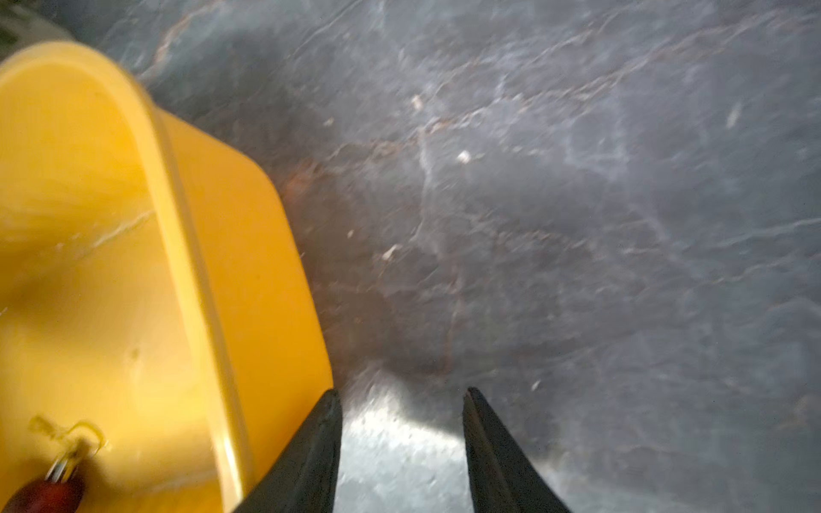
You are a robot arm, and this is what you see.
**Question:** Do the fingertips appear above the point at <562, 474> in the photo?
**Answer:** Yes.

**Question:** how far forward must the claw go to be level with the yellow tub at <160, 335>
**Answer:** Close to 2.0 in.

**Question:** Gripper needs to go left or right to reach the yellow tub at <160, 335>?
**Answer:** Left, I think.

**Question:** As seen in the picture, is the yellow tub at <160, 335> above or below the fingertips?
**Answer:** In the picture, the yellow tub at <160, 335> is above the fingertips.

